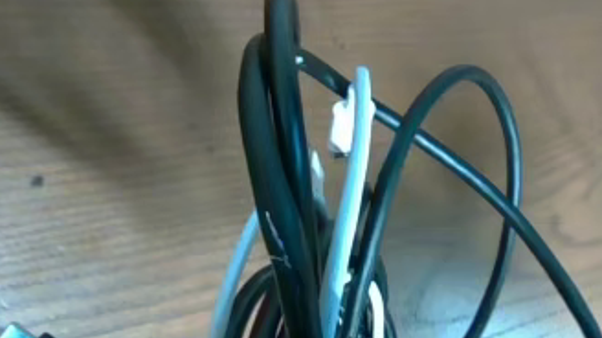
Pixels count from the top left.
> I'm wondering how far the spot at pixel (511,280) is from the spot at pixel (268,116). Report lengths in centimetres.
39.5 cm
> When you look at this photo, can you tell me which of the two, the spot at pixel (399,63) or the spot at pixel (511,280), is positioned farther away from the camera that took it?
the spot at pixel (511,280)
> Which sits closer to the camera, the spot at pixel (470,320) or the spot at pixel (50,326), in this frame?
the spot at pixel (50,326)
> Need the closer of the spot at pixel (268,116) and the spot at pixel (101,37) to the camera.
the spot at pixel (268,116)
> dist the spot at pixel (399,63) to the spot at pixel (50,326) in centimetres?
23.3 cm
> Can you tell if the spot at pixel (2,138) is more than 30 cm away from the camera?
nope
